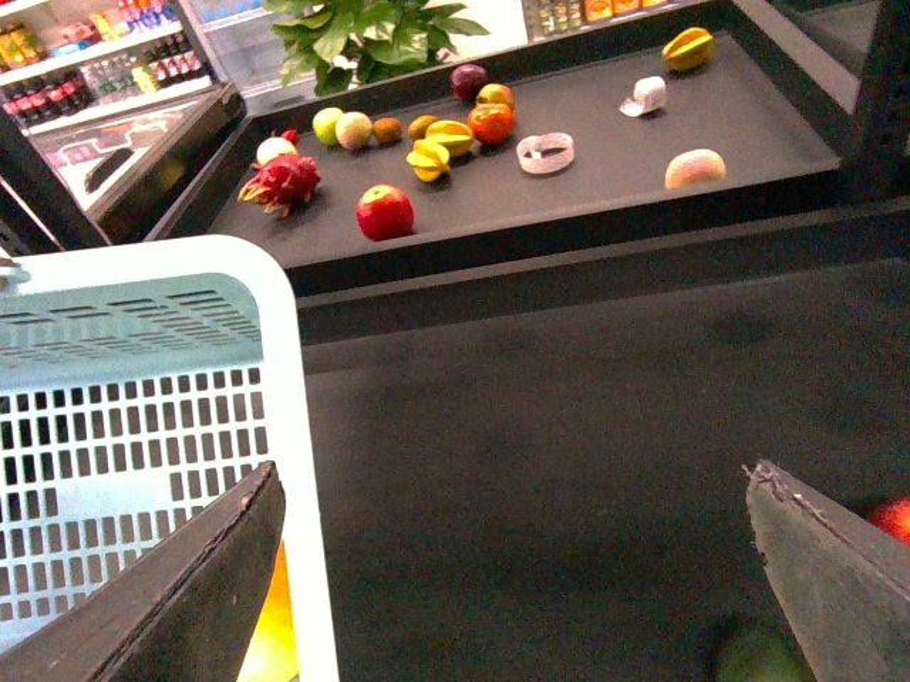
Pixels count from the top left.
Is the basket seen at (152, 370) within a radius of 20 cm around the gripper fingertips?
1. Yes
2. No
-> 2.
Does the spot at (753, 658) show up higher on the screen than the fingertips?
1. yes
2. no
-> 2.
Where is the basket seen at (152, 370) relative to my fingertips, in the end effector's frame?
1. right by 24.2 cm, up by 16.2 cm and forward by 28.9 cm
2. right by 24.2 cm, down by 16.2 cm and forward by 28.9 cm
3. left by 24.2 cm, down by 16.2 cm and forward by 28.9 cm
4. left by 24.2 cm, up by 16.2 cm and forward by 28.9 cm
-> 3.
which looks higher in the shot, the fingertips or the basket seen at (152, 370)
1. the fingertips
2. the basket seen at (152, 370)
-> 2.
